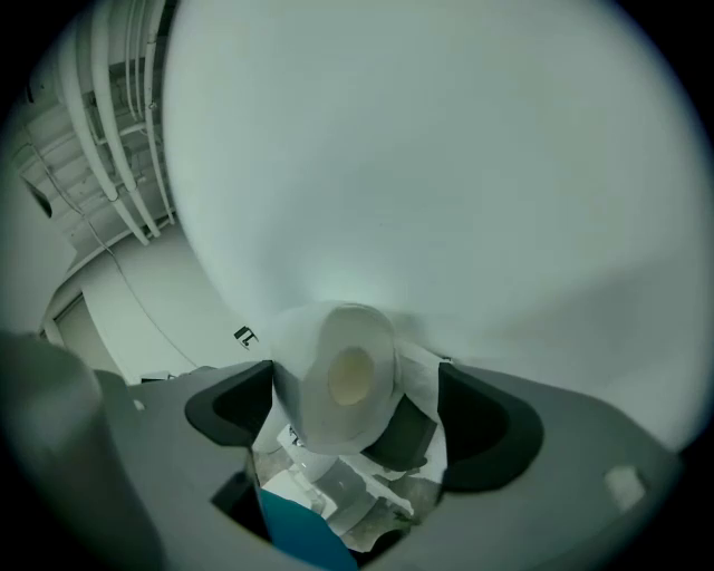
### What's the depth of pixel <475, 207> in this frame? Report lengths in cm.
Approximately 7.1 cm

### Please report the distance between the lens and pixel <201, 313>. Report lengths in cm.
Approximately 141.6 cm

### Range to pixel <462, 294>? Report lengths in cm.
Approximately 9.9 cm

